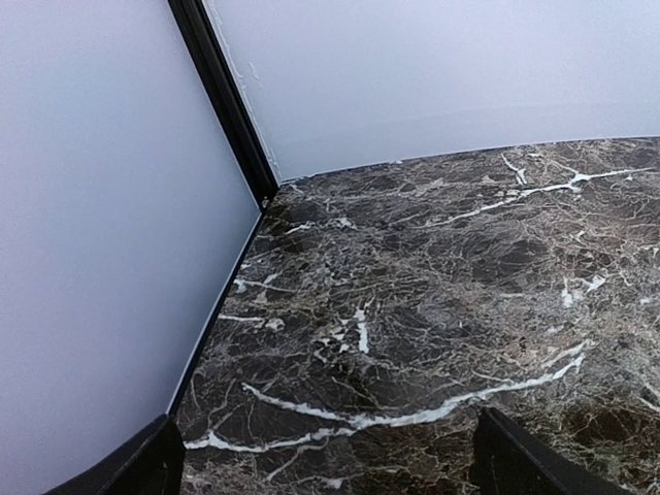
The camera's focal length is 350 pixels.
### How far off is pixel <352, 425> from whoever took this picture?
about 19.0 centimetres

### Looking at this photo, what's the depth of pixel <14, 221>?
about 17.0 centimetres

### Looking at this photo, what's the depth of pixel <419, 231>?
about 30.6 centimetres

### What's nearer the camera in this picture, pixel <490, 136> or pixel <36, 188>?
pixel <36, 188>

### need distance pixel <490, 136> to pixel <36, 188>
about 47.5 centimetres

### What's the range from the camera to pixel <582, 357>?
about 16.8 centimetres

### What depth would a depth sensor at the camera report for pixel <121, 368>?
about 23.2 centimetres

